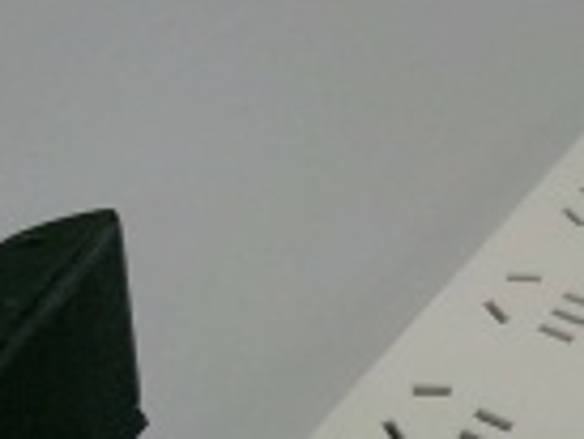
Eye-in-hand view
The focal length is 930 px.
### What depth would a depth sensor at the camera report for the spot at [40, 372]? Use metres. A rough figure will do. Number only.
0.09

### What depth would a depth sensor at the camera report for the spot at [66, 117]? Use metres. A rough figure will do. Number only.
0.35

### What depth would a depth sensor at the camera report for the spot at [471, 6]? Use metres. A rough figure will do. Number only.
0.41

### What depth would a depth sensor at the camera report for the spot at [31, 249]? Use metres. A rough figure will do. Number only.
0.10

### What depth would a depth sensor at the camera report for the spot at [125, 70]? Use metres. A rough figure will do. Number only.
0.38

